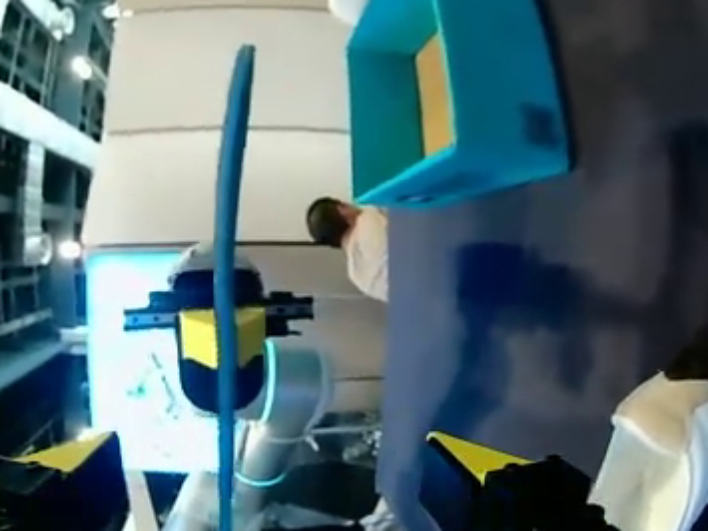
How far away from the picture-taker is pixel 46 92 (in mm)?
4375

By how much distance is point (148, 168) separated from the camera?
1875 millimetres

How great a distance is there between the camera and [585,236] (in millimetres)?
370

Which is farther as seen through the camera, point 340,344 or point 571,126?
point 340,344

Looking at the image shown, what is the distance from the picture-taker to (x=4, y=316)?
4401 mm

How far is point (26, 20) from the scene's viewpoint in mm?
3583

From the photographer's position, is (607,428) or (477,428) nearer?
(607,428)

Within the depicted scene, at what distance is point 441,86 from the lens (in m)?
0.641

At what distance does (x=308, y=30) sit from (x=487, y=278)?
2.144 metres

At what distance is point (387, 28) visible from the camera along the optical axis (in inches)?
24.43

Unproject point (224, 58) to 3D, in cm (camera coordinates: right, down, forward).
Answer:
(-66.4, -115.1, 203.8)

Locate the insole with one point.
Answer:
(230, 216)

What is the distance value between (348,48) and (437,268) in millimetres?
416

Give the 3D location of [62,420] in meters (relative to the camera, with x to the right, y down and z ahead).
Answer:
(-4.460, 2.431, 5.078)

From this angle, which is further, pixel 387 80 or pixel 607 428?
pixel 387 80

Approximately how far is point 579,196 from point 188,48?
2.263 meters

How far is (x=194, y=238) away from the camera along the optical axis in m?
1.813

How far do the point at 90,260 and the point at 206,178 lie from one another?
2.247 ft
